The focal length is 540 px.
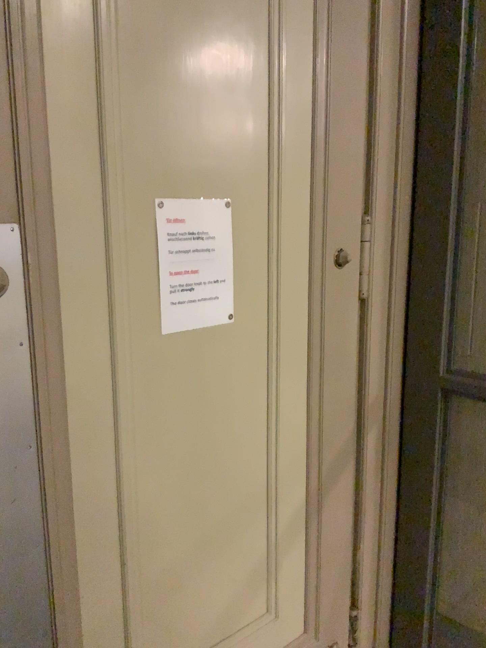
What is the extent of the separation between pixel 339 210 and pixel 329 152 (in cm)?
16

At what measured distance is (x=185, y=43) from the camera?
114 centimetres

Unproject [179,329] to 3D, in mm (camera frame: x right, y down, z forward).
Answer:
(-142, 28, 1223)

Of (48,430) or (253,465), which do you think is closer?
(48,430)

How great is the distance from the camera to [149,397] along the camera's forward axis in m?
1.20

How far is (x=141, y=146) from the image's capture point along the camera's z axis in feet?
3.63

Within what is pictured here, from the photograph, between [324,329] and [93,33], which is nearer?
[93,33]

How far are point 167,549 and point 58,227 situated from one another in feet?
2.59

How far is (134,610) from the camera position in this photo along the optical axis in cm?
123

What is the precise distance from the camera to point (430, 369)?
5.55ft

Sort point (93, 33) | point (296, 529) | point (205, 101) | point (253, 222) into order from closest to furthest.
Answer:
point (93, 33) → point (205, 101) → point (253, 222) → point (296, 529)

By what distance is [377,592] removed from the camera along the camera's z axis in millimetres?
1893

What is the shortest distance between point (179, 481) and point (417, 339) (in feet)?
2.93

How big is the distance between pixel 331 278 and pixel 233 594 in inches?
35.6

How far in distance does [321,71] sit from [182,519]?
1.18m

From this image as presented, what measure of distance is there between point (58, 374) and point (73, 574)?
0.43 meters

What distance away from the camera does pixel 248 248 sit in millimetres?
1325

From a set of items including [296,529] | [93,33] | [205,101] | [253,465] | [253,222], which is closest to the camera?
[93,33]

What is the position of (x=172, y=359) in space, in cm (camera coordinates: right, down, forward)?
(-16, 10, 122)

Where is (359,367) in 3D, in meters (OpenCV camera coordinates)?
(0.37, 0.16, 1.71)

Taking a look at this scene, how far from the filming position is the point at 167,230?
3.82 feet

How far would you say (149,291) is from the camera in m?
1.17
